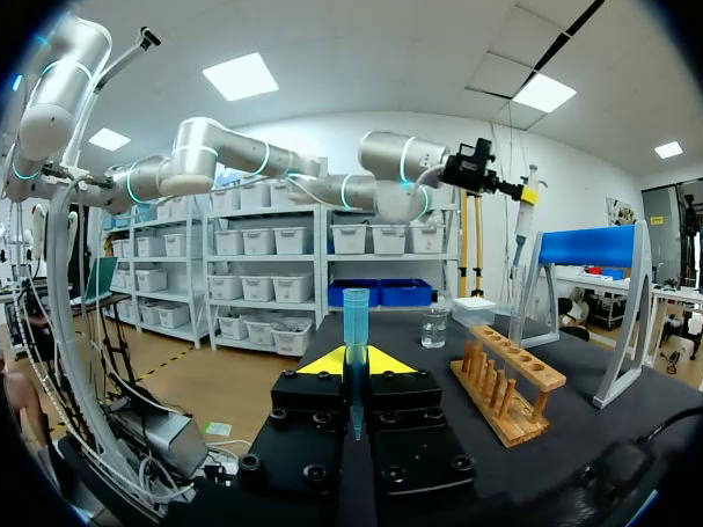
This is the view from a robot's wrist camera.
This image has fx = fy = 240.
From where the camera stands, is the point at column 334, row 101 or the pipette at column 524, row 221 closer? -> pipette at column 524, row 221
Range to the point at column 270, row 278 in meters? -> 2.09
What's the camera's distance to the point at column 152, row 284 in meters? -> 2.26
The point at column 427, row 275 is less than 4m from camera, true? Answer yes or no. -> yes
